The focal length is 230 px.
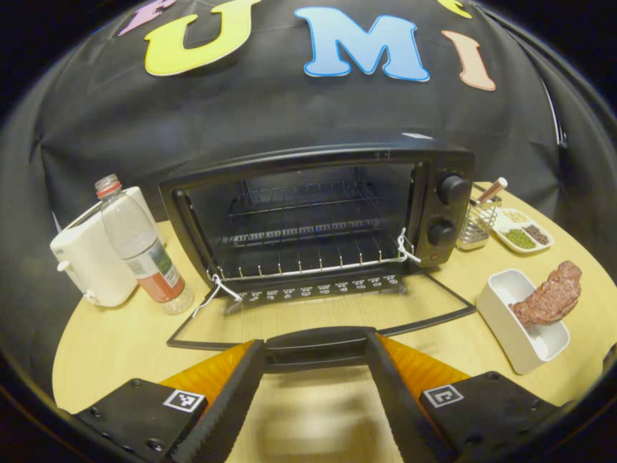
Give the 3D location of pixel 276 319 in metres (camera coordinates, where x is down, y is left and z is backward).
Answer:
(0.118, 0.039, -0.252)

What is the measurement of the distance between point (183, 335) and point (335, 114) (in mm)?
578

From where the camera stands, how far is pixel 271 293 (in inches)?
11.45

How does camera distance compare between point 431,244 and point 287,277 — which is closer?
point 431,244

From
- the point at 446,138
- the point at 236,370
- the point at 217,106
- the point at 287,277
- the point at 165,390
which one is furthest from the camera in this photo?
the point at 446,138

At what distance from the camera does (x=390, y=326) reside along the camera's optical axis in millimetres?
219

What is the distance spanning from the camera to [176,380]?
0.240 feet

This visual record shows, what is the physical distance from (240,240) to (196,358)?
21.2 cm

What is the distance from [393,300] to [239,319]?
19.1cm

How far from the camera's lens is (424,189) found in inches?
8.59

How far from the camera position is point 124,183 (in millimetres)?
490

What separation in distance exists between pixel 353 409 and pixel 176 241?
1.624ft

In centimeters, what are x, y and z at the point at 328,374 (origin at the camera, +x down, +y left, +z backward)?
(15.8, -2.0, -18.3)

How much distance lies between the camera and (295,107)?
1.524 ft

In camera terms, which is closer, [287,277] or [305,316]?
[305,316]

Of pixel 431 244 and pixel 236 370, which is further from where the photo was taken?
pixel 431 244

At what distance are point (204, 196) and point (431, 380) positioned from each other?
28.9 centimetres

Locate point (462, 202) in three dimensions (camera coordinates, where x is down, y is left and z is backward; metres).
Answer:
(-0.039, -0.172, -0.213)

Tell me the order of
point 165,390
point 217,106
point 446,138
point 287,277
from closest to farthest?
point 165,390 → point 287,277 → point 217,106 → point 446,138

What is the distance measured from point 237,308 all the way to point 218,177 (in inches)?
7.40

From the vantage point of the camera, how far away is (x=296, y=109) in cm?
46.8

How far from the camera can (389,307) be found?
0.243 metres

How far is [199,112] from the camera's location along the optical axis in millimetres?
435
